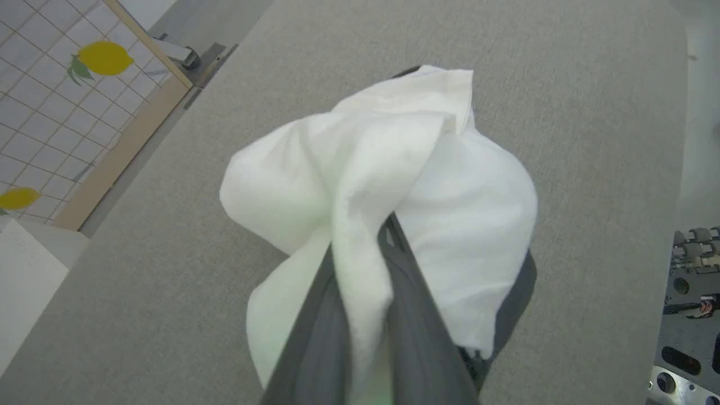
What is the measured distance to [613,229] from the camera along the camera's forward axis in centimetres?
22.6

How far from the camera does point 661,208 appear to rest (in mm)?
234

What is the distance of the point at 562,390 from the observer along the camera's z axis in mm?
189

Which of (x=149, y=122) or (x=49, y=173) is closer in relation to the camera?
(x=49, y=173)

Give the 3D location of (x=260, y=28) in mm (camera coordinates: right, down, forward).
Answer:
(-114, -190, 320)

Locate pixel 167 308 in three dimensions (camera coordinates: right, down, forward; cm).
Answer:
(-14.8, 9.1, 20.9)

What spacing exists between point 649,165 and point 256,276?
36.2 cm

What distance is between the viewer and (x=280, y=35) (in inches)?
12.27

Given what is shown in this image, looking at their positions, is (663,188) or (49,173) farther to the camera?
(49,173)

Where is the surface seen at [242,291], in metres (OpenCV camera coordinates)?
(-0.088, 0.076, 0.209)

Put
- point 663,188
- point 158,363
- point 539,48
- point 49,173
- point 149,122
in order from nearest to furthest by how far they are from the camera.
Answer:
point 158,363 < point 663,188 < point 539,48 < point 49,173 < point 149,122

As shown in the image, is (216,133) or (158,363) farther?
(216,133)

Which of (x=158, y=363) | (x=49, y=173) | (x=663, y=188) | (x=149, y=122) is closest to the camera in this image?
(x=158, y=363)

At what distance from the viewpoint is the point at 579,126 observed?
25.4cm

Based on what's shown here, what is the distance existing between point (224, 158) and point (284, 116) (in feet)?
0.226

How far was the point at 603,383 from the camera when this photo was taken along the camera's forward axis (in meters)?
0.192

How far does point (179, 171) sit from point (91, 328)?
14.5 cm

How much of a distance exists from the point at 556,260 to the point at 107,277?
36.9 cm

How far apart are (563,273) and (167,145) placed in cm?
37.1

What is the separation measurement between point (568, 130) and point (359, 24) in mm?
240

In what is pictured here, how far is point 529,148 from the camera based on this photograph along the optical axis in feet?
0.806

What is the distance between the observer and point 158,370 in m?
0.194

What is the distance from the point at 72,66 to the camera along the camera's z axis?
1.794 feet
